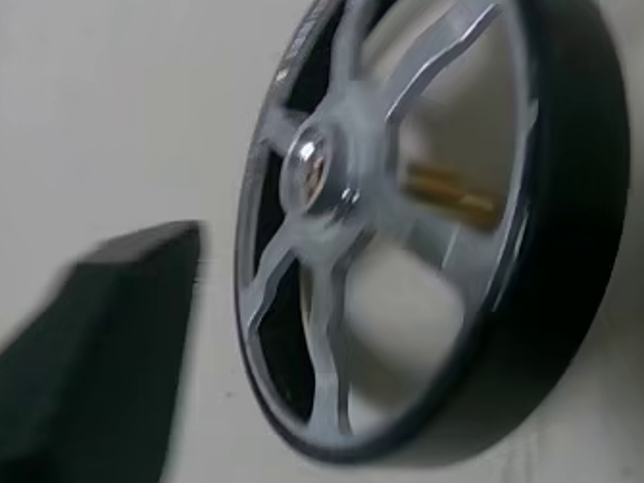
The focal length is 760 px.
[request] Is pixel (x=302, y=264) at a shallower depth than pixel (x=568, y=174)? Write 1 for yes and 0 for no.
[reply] 0
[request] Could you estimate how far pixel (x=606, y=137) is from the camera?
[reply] 8.5 cm
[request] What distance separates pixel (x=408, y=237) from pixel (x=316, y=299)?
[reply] 2.4 cm
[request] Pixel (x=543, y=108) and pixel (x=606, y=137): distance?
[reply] 0.9 cm
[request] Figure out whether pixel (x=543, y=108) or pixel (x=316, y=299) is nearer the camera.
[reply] pixel (x=543, y=108)
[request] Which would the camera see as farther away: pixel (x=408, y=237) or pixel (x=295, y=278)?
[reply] pixel (x=295, y=278)
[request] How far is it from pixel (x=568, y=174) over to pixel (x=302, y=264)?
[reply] 5.7 cm
